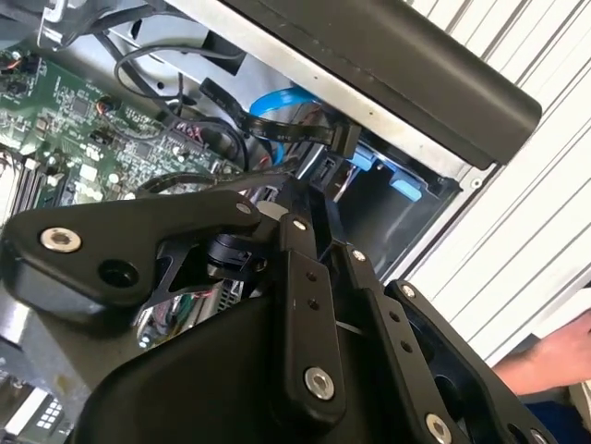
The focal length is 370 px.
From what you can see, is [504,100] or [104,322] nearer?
[104,322]

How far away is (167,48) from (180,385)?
20.1cm

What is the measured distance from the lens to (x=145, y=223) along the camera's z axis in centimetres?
8.4

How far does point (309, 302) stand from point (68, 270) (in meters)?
0.05

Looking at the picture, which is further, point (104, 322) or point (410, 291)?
point (410, 291)

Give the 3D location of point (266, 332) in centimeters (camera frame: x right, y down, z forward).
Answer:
(-0.6, 2.4, 8.0)

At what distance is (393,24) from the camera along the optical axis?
145mm

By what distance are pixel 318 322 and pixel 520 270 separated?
1.267 ft

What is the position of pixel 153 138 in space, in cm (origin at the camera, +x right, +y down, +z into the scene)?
(-11.9, -7.0, 30.9)

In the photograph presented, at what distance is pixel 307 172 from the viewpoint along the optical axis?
0.20 meters

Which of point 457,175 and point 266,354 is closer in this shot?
point 266,354

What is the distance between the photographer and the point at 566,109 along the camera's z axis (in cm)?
31.4

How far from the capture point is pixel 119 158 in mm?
319

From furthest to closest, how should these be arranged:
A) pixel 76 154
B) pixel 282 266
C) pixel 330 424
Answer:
pixel 76 154, pixel 282 266, pixel 330 424

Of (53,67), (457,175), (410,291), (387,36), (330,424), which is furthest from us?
(53,67)

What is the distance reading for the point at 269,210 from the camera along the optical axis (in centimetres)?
12.7

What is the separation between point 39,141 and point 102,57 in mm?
93

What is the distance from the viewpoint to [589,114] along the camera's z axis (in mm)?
315

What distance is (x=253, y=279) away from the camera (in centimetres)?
11.2

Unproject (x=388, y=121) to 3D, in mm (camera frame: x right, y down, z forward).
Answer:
(41, -43, 160)

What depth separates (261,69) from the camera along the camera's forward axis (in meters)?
0.21

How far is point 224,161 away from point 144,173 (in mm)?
73

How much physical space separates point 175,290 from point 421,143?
122 millimetres
